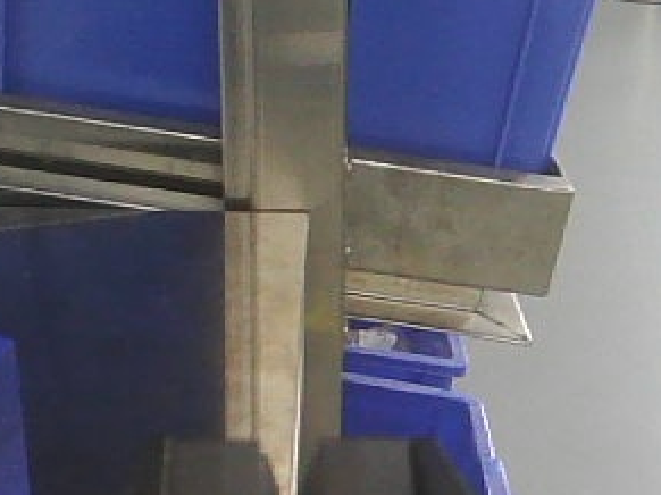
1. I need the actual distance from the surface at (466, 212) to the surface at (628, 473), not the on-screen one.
approximately 113.2 cm
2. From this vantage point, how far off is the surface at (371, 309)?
approximately 66.7 cm
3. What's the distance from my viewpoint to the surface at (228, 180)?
approximately 56.6 cm
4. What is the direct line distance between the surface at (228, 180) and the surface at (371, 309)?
approximately 14.5 cm
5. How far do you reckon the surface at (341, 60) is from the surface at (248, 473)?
approximately 45.0 cm
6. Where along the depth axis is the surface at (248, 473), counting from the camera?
approximately 10.7 cm
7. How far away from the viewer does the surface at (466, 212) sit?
approximately 62.0 cm
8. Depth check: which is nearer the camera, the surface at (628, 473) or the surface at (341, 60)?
the surface at (341, 60)
